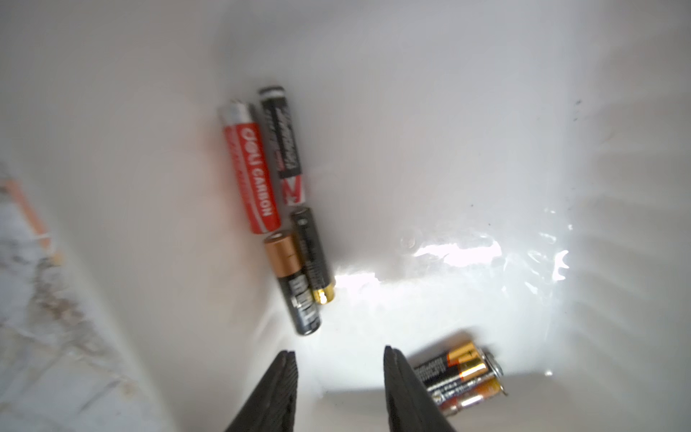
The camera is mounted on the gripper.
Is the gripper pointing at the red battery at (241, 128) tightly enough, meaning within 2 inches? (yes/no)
No.
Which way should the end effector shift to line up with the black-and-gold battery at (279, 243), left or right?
left
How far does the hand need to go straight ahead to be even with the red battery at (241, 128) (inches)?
1.3
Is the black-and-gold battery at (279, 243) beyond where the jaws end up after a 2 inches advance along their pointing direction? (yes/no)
No.
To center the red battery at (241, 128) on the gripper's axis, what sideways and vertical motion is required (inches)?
1.5 left and 3.1 up
